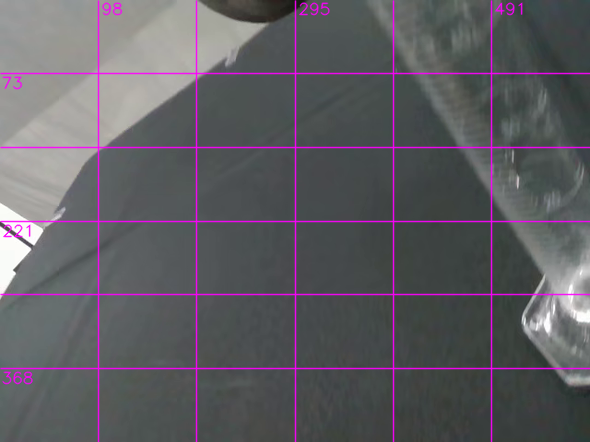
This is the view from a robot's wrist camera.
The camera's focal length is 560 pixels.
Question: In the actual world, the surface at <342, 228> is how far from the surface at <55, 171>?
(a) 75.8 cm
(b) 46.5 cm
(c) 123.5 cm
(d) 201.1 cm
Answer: d

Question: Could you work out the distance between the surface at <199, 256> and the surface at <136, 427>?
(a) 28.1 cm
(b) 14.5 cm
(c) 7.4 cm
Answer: b

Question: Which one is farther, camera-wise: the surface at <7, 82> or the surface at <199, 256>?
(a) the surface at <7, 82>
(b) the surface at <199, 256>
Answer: a

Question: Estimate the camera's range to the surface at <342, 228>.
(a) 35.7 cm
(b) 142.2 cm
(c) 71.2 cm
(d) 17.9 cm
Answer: a

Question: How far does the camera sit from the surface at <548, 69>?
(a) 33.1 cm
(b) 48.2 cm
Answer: a

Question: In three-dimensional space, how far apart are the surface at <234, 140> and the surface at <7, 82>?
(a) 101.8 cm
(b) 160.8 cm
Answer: b

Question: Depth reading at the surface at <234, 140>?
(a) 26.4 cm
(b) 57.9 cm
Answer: b

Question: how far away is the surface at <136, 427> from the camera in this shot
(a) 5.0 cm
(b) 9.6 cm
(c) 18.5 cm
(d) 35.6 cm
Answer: d

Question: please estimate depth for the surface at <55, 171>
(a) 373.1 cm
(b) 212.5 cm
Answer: b

